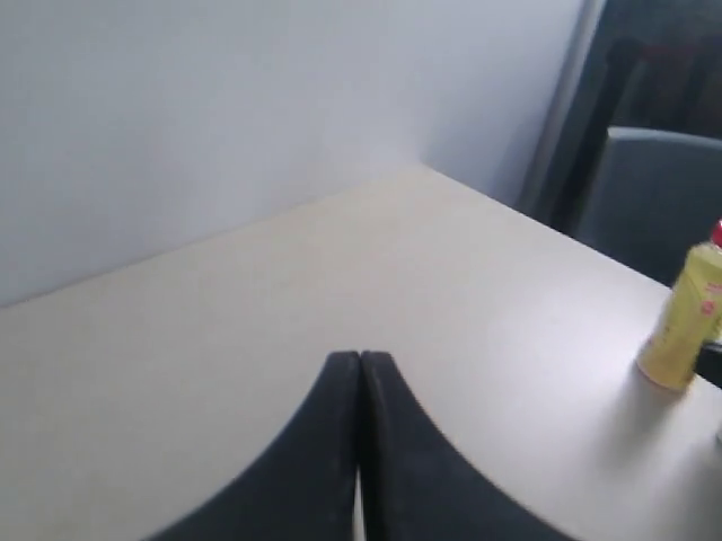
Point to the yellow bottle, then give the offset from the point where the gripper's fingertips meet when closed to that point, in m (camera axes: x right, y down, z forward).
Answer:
(684, 328), offset (0.360, 0.061, 0.505)

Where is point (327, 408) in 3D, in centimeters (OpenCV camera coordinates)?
(-0.5, 2.7, 9.0)

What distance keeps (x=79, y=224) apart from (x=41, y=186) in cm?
6.6

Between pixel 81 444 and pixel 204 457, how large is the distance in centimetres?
10.7

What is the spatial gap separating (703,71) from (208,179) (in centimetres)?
137.0

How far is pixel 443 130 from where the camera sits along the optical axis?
111.3 cm

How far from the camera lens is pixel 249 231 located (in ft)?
2.670

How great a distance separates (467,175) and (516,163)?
24.9cm

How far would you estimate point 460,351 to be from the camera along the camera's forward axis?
0.655 m

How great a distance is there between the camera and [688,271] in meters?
0.625

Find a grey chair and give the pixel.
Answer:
(653, 192)

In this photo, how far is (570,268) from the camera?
2.769ft

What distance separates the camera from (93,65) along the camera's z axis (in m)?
0.555

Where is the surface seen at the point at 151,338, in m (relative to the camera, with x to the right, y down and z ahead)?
(-0.226, 0.102, 0.609)

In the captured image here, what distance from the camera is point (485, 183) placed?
1.386 meters

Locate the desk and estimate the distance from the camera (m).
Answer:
[474, 293], 0.756 m

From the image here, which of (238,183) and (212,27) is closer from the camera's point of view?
(212,27)

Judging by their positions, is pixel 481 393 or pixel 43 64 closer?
pixel 43 64

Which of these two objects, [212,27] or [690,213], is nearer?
[212,27]

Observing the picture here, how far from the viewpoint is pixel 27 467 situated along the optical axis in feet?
1.536
